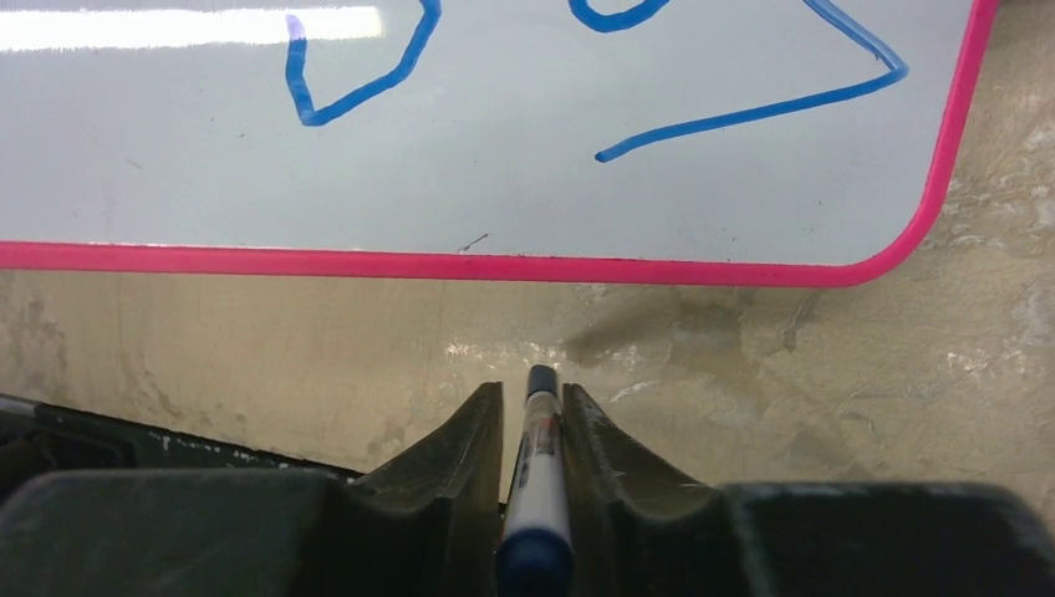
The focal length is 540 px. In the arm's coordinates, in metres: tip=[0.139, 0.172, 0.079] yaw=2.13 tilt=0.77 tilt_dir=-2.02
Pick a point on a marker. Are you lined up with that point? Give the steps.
Marker: pixel (533, 559)
Where the gripper would land, going straight down: (613, 346)
Offset right in the picture ≈ 0.030 m, after correcting for the viewing angle (in raw pixels, the point is left of the landing spot)
Offset up in the picture ≈ -0.003 m
Picture right, in the arm's axes = (cos(yaw), sin(yaw)) = (cos(2.13), sin(2.13)) = (-0.531, 0.848)
Picture up, in the arm's axes = (-sin(yaw), cos(yaw)) = (-0.848, -0.531)
Move = offset right × picture right + offset up × picture up = 0.030 × (-0.531, 0.848) + (-0.003) × (-0.848, -0.531) = (-0.013, 0.027) m
Target = tip + move = (0.139, 0.172) + (-0.013, 0.027) = (0.126, 0.199) m
Distance to move = √((-0.013)² + 0.027²) = 0.030 m
Lined up (within 0.02 m)? 0.030 ≥ 0.02, so no
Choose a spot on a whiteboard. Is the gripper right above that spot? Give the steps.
Whiteboard: pixel (495, 142)
Where the gripper would land, going straight down: (613, 346)
Offset right in the picture ≈ 0.001 m
Offset up in the picture ≈ 0.066 m
Picture right, in the arm's axes = (cos(yaw), sin(yaw)) = (cos(2.13), sin(2.13)) = (-0.531, 0.848)
Picture up, in the arm's axes = (-sin(yaw), cos(yaw)) = (-0.848, -0.531)
Move = offset right × picture right + offset up × picture up = 0.001 × (-0.531, 0.848) + 0.066 × (-0.848, -0.531) = (-0.056, -0.034) m
Target = tip + move = (0.139, 0.172) + (-0.056, -0.034) = (0.083, 0.138) m
Distance to move = √((-0.056)² + (-0.034)²) = 0.066 m
Lined up (within 0.02 m)? 0.066 ≥ 0.02, so no
